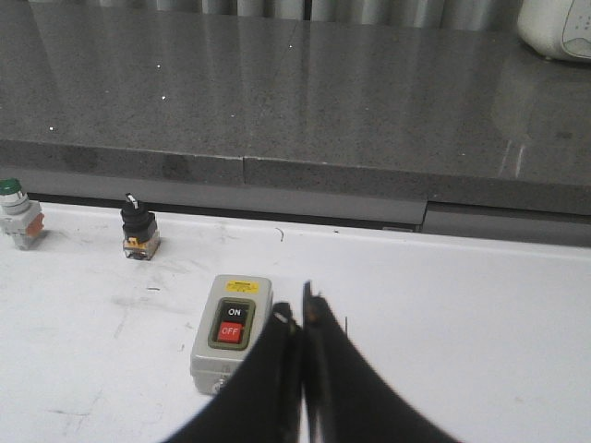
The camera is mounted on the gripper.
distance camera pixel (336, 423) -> 6.4 centimeters
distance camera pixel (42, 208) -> 58.7 centimeters
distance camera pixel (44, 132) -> 55.5 centimeters
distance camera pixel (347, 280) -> 50.4 centimeters
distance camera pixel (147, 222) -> 49.9 centimeters
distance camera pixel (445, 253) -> 54.4 centimeters
